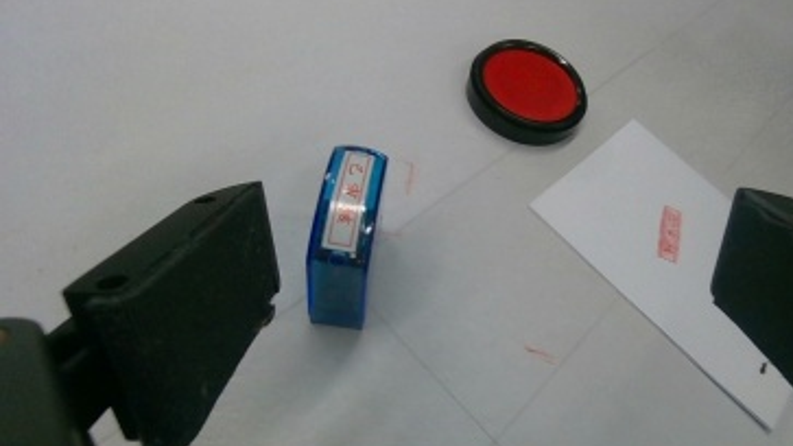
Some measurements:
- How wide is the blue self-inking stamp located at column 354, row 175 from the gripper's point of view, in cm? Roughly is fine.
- 2 cm.
